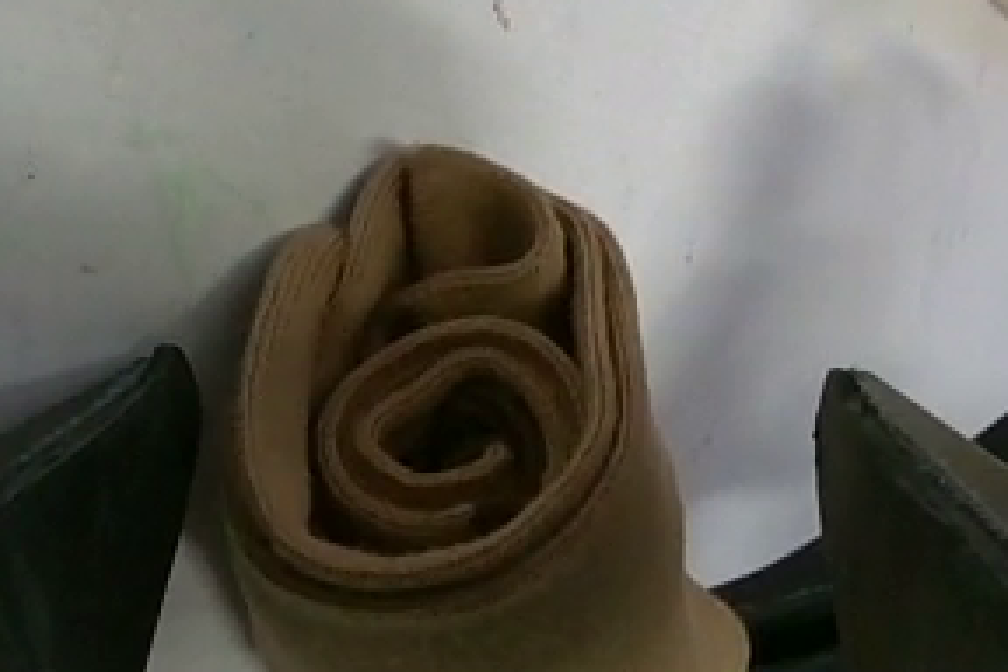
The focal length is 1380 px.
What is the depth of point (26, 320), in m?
0.133
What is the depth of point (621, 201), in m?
0.242
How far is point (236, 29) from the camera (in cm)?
14.9
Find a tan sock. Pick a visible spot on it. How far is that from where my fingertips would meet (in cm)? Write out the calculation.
Where the fingertips would meet: pixel (493, 392), depth ≈ 14.9 cm
Tan sock: pixel (488, 631), depth ≈ 13.8 cm
Ahead = object depth - fingertip depth = 13.8 - 14.9 = -1.1 cm
Right of the fingertips ≈ 0.0 cm
Down from the fingertips ≈ 2.3 cm
Distance = √(ahead² + right² + down²) = √((-1.1)² + 0.0² + 2.3²) = 2.5 cm
